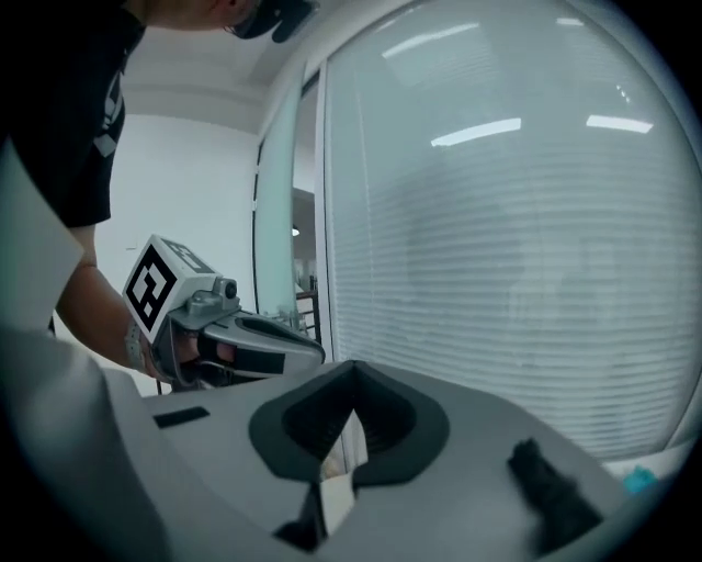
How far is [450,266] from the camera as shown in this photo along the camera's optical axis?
31.3 cm

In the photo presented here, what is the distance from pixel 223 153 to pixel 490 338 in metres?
2.037

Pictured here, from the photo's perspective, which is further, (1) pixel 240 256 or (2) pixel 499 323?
(1) pixel 240 256

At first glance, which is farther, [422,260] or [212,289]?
[422,260]

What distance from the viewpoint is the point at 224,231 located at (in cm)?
113.5

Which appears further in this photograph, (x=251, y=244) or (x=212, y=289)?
(x=251, y=244)

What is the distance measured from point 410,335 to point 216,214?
5.216 feet

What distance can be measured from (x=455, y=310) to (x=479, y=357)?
0.112m

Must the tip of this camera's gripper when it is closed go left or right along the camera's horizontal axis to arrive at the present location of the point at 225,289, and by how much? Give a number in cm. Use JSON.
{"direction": "left", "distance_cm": 12.4}

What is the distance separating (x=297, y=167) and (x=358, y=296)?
6.344 feet

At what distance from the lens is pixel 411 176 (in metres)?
0.349

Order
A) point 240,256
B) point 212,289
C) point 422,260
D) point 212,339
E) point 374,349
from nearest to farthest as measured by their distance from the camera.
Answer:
point 212,339, point 212,289, point 422,260, point 374,349, point 240,256

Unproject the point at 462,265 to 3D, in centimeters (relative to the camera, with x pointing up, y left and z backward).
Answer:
(2.9, -22.0, -29.6)

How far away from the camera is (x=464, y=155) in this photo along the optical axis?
0.855ft

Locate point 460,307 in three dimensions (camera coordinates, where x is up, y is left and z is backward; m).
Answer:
(-0.058, -0.220, -0.302)

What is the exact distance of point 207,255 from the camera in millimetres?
1075

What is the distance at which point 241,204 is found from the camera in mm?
1191

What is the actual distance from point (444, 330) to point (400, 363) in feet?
0.499

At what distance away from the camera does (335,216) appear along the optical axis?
54.2 cm

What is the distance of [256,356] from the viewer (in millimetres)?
121

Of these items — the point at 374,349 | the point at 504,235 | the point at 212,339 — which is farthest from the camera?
the point at 374,349

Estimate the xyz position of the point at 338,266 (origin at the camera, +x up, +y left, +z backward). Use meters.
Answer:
(0.044, 0.047, -0.546)

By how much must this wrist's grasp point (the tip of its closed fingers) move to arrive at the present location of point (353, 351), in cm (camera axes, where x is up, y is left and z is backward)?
(-18.4, -1.1, -40.9)

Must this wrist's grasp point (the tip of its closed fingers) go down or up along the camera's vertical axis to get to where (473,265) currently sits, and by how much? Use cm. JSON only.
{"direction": "up", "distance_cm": 8.1}

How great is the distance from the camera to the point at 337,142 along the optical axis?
0.514 metres

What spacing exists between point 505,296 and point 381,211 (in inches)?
13.61

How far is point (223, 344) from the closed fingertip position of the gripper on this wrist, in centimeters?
10.1
